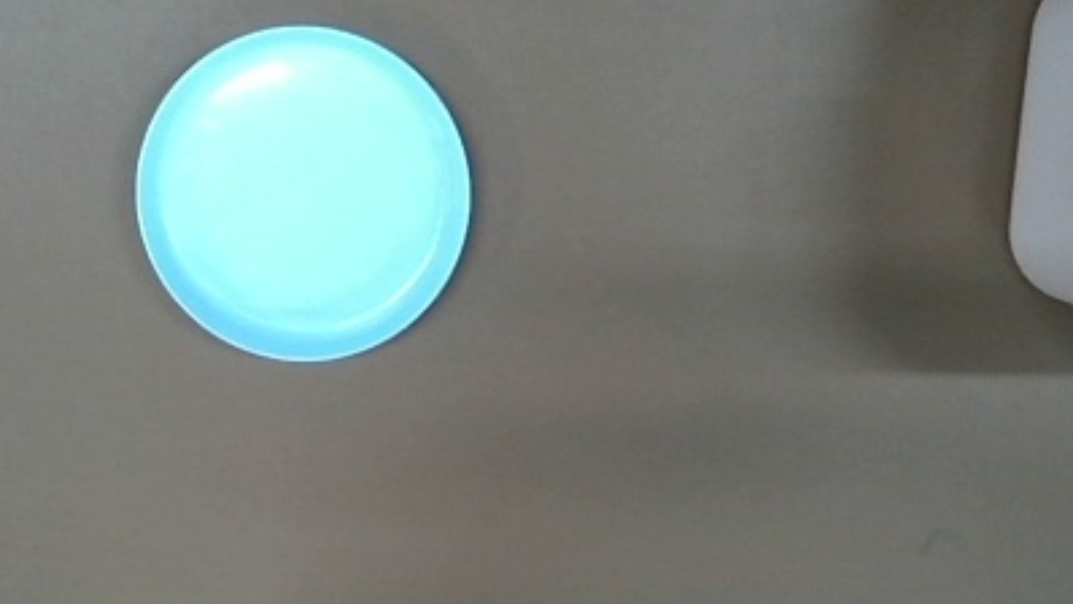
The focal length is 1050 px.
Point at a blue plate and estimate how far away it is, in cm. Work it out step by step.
Pixel: (303, 163)
Edge pixels: (138, 194), (470, 194)
Size in the image = 470 - 138 = 332 px
Real size: about 18.5 cm
Depth = focal length * real size / size in the image = 1050 * 18.5 / 332 = 58.5 cm
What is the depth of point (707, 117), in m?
0.59
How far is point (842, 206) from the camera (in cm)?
60.6
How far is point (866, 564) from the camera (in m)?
0.65
